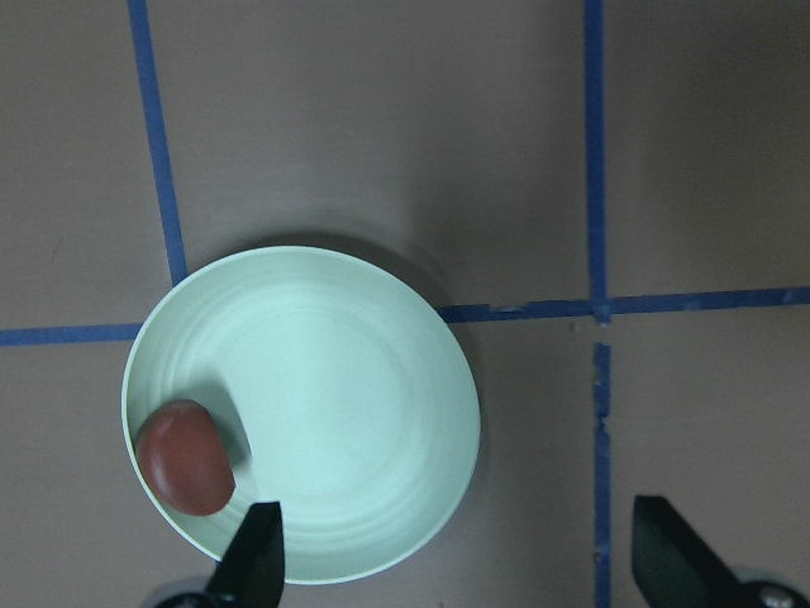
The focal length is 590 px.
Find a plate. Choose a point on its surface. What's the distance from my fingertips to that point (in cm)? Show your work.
Where the fingertips would meet: pixel (453, 516), depth ≈ 16.0 cm
Plate: pixel (330, 376), depth ≈ 34.7 cm
Forward = object depth - fingertip depth = 34.7 - 16.0 = 18.7 cm
Right of the fingertips ≈ -5.8 cm
Down from the fingertips ≈ -1.6 cm
Distance = √(forward² + right² + down²) = √(18.7² + (-5.8)² + (-1.6)²) = 19.6 cm
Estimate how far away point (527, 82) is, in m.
0.316
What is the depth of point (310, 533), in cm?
36.2
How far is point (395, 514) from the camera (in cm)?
35.5
